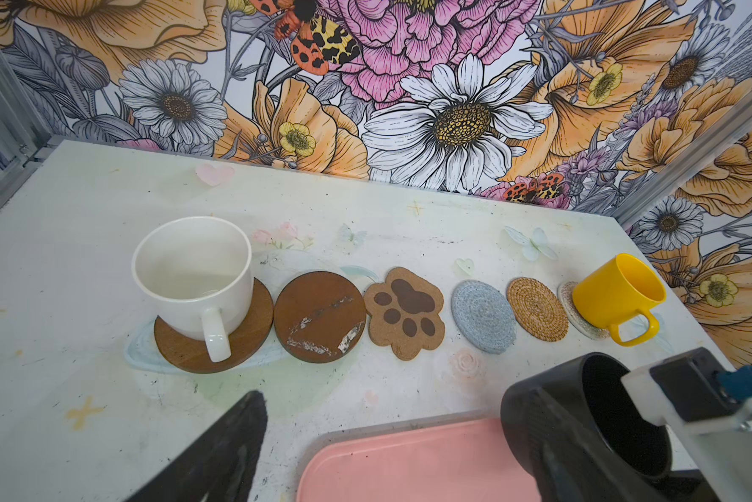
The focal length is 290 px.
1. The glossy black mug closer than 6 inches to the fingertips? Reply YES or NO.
NO
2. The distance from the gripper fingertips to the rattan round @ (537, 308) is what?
Approx. 17.4 inches
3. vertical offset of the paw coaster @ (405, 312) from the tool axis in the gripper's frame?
6.3 inches down
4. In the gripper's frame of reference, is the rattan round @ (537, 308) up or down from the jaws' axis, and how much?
8.2 inches down
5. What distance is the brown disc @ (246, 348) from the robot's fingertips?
Approx. 10.3 inches
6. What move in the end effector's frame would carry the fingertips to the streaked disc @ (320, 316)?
3.4 inches to the left / 5.4 inches down / 8.3 inches forward
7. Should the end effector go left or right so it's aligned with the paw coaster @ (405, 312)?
Right
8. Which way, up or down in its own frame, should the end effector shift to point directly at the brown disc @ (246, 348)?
Down
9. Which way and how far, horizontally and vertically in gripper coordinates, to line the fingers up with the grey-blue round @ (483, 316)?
5.2 inches to the right / 7.4 inches down
